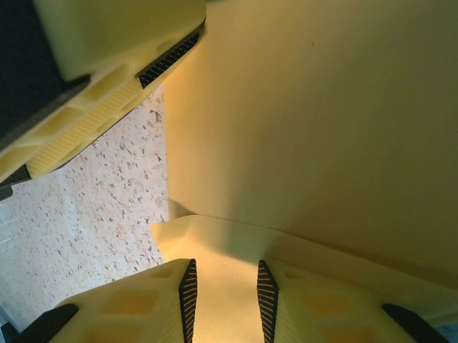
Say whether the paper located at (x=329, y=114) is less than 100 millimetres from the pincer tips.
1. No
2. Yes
2
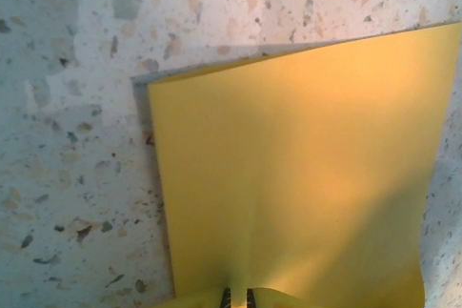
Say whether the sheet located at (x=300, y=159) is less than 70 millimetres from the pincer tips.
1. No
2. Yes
2
